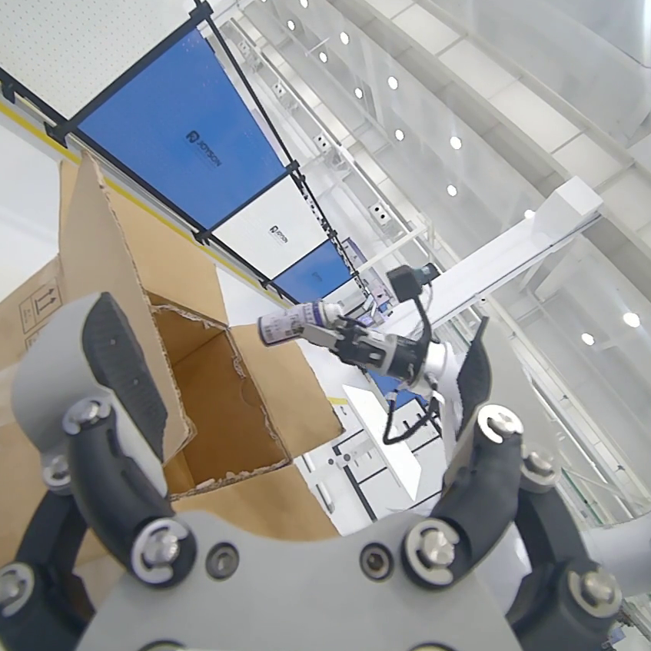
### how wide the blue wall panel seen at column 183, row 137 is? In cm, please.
Roughly 92.6cm.

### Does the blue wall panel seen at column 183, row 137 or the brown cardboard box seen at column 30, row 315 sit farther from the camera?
The blue wall panel is the more distant one.

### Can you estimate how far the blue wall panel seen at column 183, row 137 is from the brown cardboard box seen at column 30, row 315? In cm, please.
Roughly 247.6cm in a straight line.

